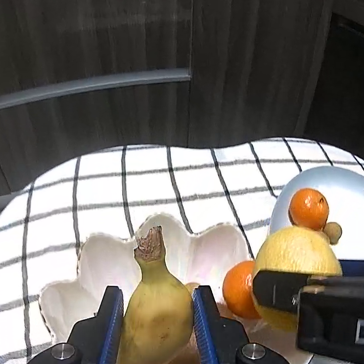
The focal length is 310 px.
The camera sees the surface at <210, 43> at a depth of seventy-five centimetres.
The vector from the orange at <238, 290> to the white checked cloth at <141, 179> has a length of twenty-two centimetres.
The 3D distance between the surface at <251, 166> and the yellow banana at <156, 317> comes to thirty-three centimetres.
